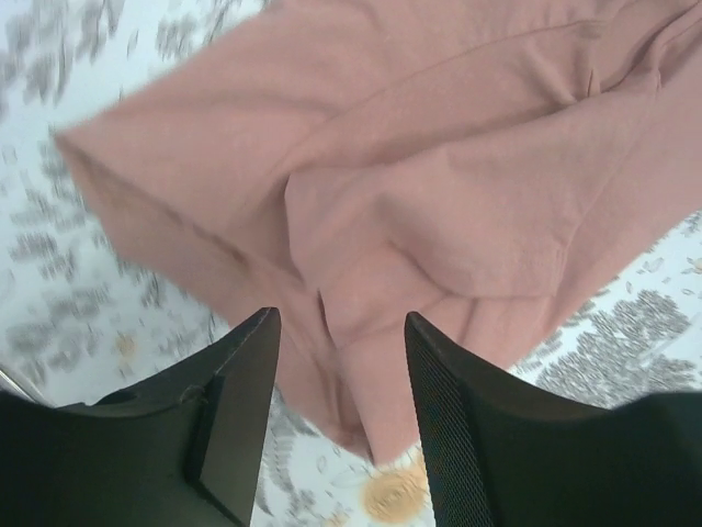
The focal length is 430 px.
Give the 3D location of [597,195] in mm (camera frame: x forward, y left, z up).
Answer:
(235, -140, 39)

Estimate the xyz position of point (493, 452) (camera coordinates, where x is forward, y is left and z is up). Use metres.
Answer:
(0.062, -0.022, -0.027)

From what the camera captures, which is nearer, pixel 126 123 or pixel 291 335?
pixel 126 123

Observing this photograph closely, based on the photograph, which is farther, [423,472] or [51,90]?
[423,472]

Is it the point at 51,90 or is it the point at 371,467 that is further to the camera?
the point at 371,467

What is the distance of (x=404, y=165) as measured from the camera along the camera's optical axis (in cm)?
19.8

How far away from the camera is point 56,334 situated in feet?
0.789

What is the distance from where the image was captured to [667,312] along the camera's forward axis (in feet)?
0.910

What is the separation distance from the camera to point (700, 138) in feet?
0.819

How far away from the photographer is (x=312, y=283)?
0.224m

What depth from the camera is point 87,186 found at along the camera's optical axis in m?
0.214

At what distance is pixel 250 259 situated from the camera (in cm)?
23.8

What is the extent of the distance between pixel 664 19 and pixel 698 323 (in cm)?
18.9

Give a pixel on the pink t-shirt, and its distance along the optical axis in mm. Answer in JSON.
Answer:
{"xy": [439, 165], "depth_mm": 203}

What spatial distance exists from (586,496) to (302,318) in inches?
8.16

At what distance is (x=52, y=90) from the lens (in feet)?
0.691

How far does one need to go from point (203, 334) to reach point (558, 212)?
0.687 feet

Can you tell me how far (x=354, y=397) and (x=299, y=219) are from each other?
0.325 ft
